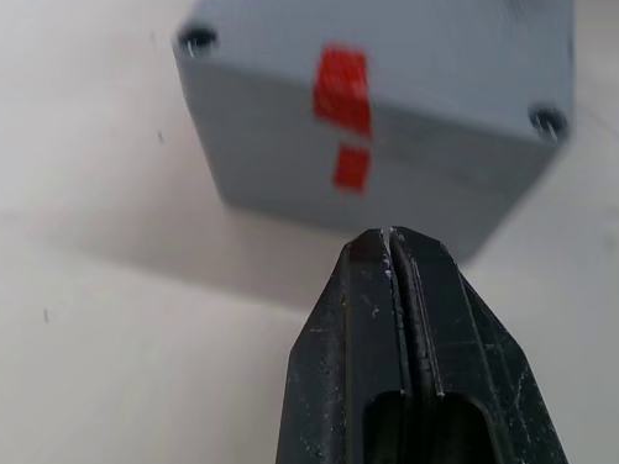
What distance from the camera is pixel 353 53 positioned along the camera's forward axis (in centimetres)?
9.1

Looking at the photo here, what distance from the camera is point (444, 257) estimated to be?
8.1 centimetres

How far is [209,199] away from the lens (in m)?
0.138

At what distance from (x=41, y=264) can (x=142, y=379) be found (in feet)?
0.134

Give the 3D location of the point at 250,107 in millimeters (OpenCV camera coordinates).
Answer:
(-12, -25, 98)

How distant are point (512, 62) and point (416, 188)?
3.3 cm

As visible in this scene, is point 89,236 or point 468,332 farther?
point 89,236

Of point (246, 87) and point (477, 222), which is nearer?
point (246, 87)

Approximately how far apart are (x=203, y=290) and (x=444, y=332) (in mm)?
76

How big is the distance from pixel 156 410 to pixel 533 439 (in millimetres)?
83

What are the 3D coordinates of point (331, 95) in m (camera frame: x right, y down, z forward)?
(0.004, -0.025, 0.089)

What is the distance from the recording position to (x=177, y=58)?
0.091 meters

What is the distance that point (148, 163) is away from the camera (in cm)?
14.1

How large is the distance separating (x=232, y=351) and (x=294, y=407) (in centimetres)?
5.7

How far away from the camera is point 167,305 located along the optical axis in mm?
123

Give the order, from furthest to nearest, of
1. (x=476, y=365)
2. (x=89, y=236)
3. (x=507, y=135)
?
(x=89, y=236) > (x=507, y=135) > (x=476, y=365)

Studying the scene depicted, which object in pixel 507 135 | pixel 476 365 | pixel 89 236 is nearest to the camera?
pixel 476 365

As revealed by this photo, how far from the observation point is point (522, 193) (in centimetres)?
9.9

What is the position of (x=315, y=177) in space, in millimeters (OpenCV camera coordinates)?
(2, -13, 113)

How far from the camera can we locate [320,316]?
2.99 inches

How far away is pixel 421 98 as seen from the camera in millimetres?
86

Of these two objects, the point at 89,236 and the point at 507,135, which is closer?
the point at 507,135

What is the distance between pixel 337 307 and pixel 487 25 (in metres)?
0.066
